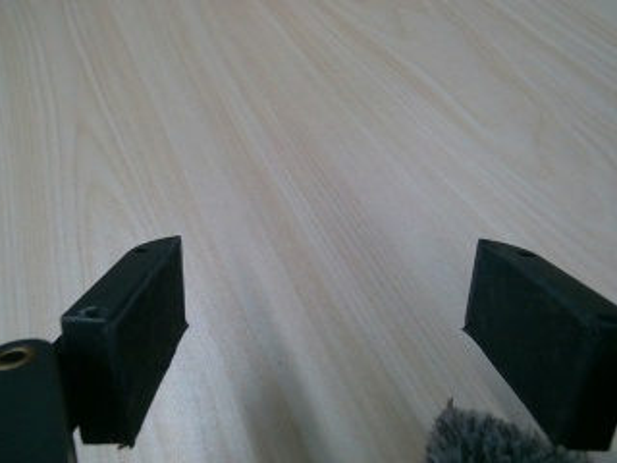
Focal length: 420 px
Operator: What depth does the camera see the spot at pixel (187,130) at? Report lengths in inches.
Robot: The depth is 7.6 in.
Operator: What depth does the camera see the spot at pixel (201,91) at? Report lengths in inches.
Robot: The depth is 8.1 in.
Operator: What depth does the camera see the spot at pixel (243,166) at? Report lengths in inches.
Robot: The depth is 7.0 in.
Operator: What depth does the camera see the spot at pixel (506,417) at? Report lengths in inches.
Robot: The depth is 4.8 in.
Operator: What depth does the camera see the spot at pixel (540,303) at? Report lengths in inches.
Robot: The depth is 3.0 in.
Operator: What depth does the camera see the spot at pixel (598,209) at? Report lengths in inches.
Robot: The depth is 6.2 in.
